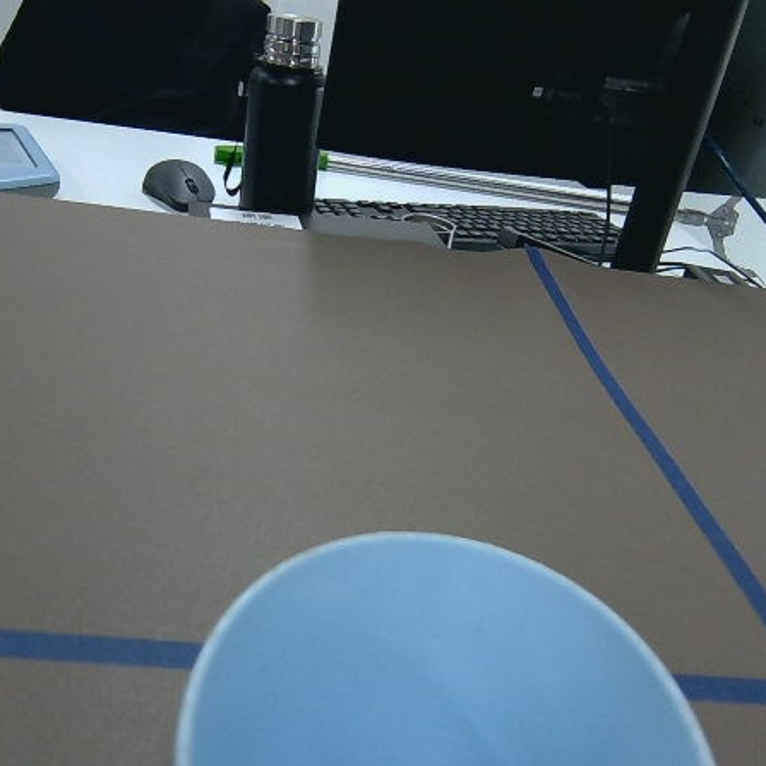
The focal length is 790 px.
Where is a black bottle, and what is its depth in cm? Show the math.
Position in the image: (283, 110)
Edges: (248, 114), (319, 121)
Size in the image = √((319 − 248)² + (121 − 114)²) = 71 px
Real size ≈ 6.2 cm
Depth = focal length × real size ÷ size in the image = 790 × 6.2 ÷ 71 = 69.0 cm
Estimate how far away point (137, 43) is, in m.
1.360
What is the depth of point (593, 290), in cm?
54.1
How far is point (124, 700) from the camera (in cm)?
21.8
